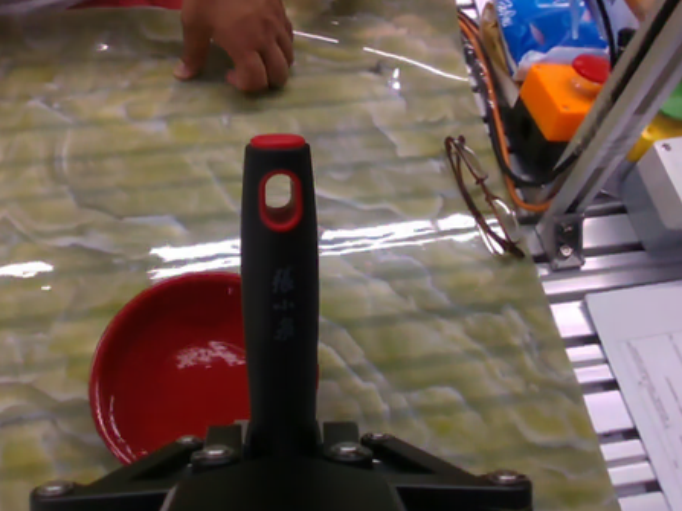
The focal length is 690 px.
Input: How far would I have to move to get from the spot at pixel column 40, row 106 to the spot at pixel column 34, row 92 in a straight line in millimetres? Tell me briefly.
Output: Around 19 millimetres, point to point.
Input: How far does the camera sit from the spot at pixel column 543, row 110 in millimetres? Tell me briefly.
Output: Roughly 630 millimetres.
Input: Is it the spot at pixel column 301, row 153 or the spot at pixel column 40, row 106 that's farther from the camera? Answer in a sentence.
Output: It's the spot at pixel column 40, row 106.
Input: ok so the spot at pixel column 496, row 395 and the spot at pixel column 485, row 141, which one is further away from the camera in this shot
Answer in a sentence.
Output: The spot at pixel column 485, row 141 lies farther out.
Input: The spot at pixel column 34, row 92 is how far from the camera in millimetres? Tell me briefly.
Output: Around 661 millimetres.
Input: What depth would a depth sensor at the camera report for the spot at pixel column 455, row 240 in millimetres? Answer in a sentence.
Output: It's about 630 millimetres away.
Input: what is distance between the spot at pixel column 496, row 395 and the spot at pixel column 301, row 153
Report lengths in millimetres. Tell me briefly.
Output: Roughly 461 millimetres.
